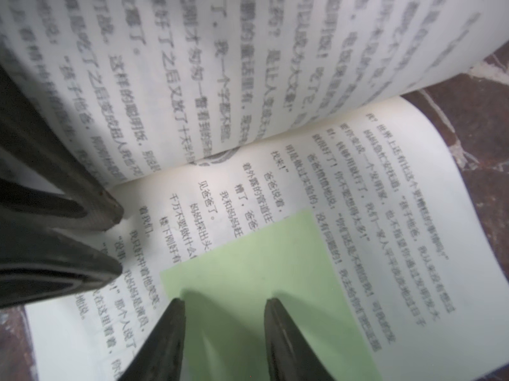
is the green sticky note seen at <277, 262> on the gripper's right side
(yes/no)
yes

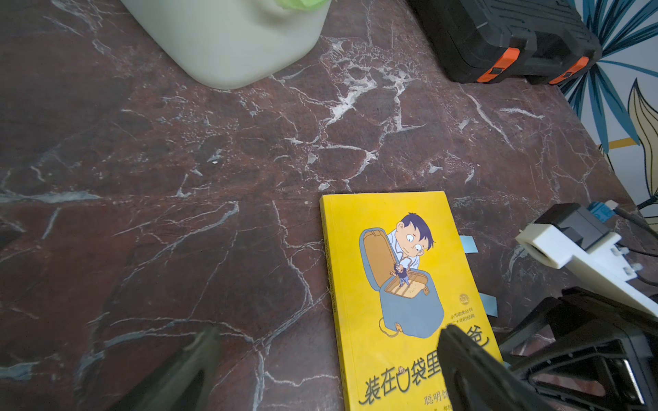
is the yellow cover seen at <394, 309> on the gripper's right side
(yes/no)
yes

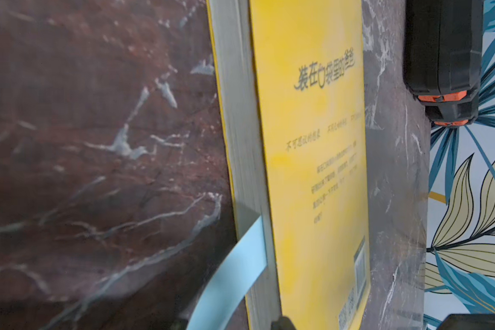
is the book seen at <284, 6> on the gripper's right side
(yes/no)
yes

